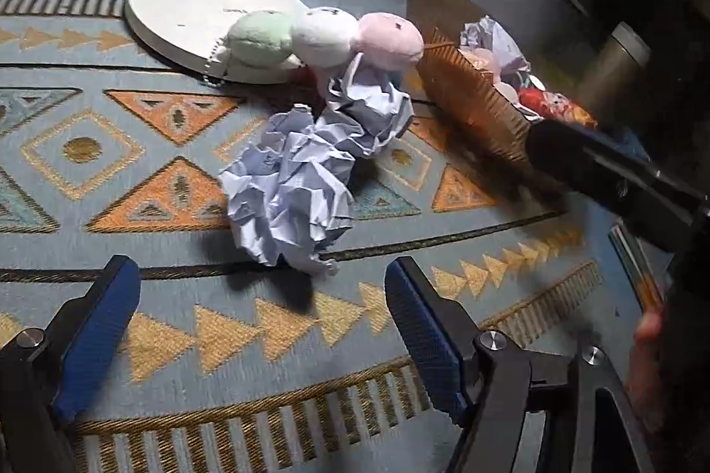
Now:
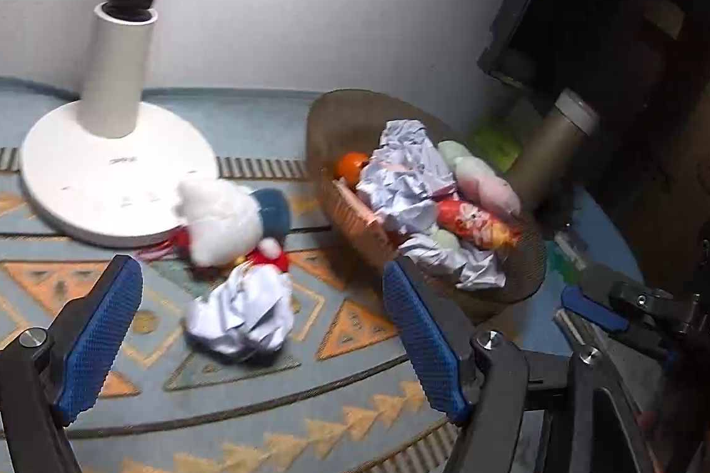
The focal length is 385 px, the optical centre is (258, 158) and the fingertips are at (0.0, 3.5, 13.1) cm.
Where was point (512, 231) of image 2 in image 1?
[591, 115]
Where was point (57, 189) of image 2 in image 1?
[173, 25]
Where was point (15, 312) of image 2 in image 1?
[125, 137]
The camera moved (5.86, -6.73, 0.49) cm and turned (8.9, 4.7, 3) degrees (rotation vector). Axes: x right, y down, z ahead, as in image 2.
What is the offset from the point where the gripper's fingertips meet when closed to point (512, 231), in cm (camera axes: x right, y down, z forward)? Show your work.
In image 1: (591, 115)
Lens distortion: too large to triangulate
Depth by eye ≈ 26.0 cm
Right of the camera ≈ 20.6 cm
Down from the camera ≈ 5.9 cm
Offset = (right, down, depth) − fingertips = (20.6, 5.9, 26.0) − (0.0, 3.5, 13.1) = (20.6, 2.4, 12.9) cm
Between the fingers? no
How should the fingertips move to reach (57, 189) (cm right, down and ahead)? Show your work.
In image 1: (173, 25)
Lens distortion: too large to triangulate
Depth by eye ≈ 23.9 cm
Right of the camera ≈ -13.9 cm
Down from the camera ≈ 2.1 cm
Offset = (right, down, depth) − fingertips = (-13.9, 2.1, 23.9) − (0.0, 3.5, 13.1) = (-13.9, -1.4, 10.8) cm
Between the fingers? no
